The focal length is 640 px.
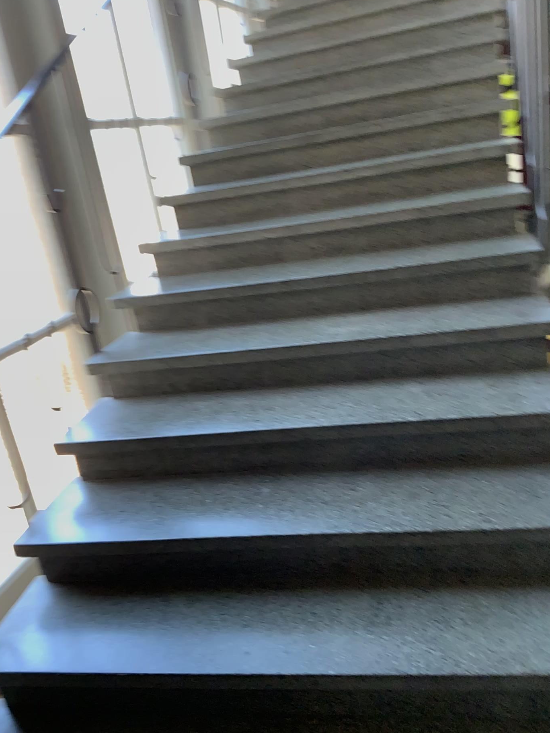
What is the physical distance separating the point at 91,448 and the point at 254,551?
665 mm

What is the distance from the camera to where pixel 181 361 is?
89.3 inches

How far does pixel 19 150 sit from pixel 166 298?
1.02m

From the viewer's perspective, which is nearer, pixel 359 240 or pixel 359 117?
pixel 359 240

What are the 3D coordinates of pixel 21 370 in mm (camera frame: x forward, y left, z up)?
(2604, 1022, -16)

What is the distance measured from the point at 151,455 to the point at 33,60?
189cm

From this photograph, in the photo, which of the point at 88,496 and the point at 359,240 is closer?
the point at 88,496

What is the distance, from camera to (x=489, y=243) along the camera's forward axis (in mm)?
2404

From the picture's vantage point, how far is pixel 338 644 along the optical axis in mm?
1502

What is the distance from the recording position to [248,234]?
8.98 feet

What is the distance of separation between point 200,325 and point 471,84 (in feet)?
5.87

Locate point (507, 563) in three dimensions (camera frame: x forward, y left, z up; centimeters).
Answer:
(164, -59, -50)

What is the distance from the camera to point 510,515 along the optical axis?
62.6 inches

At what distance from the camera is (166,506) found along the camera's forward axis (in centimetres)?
191

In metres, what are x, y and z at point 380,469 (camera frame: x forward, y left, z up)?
(1.90, -0.31, -0.30)

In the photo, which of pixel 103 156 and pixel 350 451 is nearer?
pixel 350 451

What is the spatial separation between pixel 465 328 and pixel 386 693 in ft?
3.55

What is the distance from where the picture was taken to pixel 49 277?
2.99 meters

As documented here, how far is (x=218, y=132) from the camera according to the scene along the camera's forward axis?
3.54 meters

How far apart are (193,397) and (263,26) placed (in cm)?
293

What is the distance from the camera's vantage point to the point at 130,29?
3.85 metres

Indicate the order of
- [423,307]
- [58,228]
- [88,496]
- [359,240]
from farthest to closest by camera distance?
[58,228], [359,240], [423,307], [88,496]

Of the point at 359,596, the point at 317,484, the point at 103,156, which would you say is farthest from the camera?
the point at 103,156
